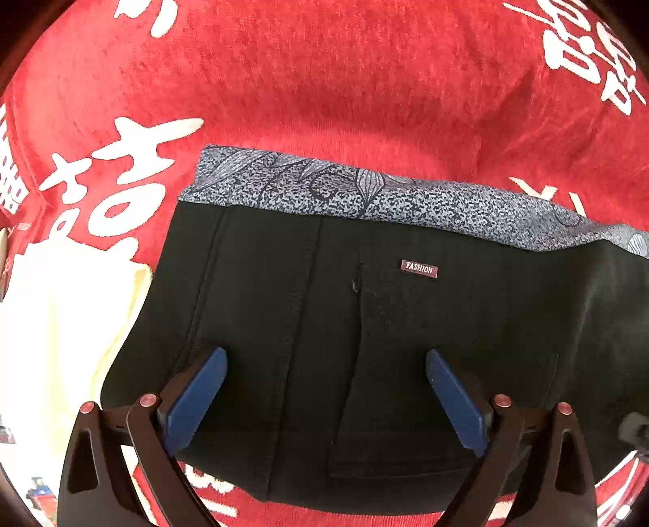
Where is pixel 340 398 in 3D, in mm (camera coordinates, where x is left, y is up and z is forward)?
(-7, -59, 108)

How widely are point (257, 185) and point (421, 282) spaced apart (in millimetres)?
114

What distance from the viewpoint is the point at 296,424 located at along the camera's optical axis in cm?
10.4

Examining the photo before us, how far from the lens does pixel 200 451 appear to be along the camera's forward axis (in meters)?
0.097

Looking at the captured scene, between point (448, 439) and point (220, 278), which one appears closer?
point (448, 439)

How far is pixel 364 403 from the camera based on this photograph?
10.6 centimetres

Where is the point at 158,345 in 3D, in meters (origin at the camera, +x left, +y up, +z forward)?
(0.100, -0.042, 0.121)

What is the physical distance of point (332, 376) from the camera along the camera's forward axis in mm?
112

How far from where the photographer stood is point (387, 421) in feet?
0.331

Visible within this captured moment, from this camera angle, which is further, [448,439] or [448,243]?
[448,243]

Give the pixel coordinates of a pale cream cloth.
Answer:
(69, 324)

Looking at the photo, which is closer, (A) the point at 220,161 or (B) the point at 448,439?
(B) the point at 448,439

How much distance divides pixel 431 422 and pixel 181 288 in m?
0.158

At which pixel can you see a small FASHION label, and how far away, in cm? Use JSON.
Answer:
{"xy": [420, 268], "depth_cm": 13.1}

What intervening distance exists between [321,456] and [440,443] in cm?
5.9

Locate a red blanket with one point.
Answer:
[325, 81]

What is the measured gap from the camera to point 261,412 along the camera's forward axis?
0.107 metres

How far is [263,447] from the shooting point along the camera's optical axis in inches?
3.90

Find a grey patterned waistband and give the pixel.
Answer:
(365, 195)

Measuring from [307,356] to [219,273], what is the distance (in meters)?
0.070

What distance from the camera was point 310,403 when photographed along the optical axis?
109 mm
